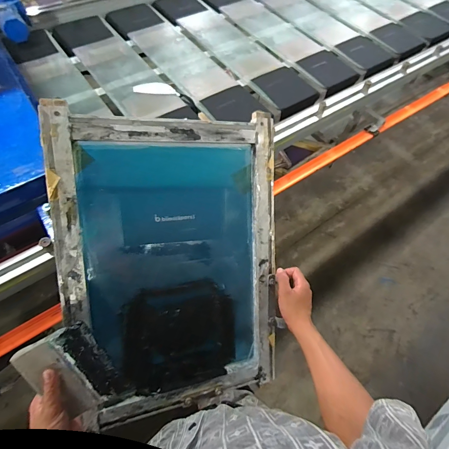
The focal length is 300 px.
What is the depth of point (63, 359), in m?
0.419
